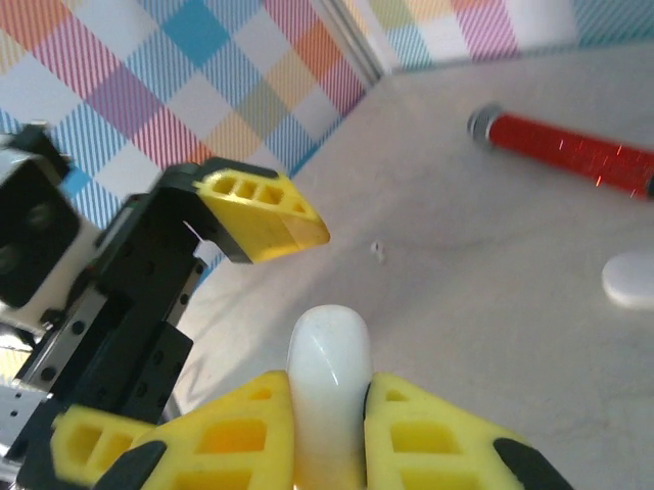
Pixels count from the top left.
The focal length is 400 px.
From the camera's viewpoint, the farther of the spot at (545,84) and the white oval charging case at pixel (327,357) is the spot at (545,84).
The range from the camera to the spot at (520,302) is 0.359 m.
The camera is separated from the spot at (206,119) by 0.741 m.
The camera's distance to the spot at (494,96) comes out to 0.571 m.
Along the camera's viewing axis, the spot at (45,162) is 0.139 m out.
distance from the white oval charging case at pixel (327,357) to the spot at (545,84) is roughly 0.575 m
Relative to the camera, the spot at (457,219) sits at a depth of 0.466 m.
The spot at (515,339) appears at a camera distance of 0.341 m.
